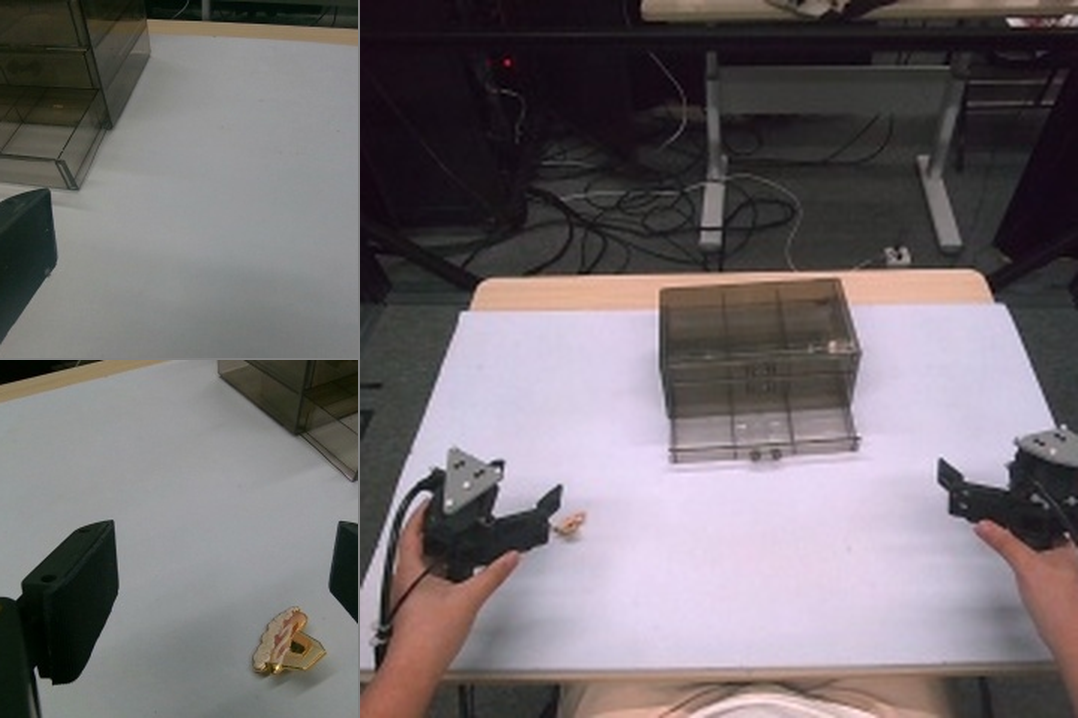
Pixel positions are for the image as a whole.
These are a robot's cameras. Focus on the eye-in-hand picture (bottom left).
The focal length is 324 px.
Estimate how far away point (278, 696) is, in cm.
14.8
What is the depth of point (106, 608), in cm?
9.4
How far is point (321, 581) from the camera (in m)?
0.184
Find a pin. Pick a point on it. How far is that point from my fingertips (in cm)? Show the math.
Where the fingertips would meet: at (233, 557), depth ~ 11.2 cm
Pin: at (287, 642), depth ~ 15.4 cm
Forward = object depth - fingertip depth = 15.4 - 11.2 = 4.2 cm
Right of the fingertips ~ 3.0 cm
Down from the fingertips ~ 4.3 cm
Distance = sqrt(forward**2 + right**2 + down**2) = sqrt(4.2**2 + 3.0**2 + 4.3**2) = 6.7 cm
